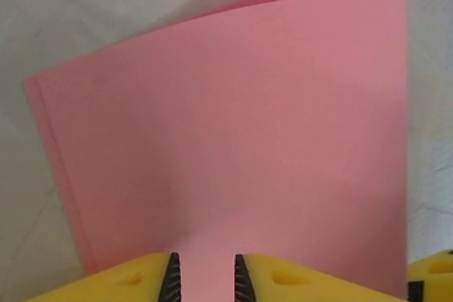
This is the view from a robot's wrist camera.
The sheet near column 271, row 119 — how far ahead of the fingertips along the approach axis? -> Around 24 millimetres to go.
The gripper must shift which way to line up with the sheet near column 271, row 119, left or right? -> It's right for the sheet near column 271, row 119.
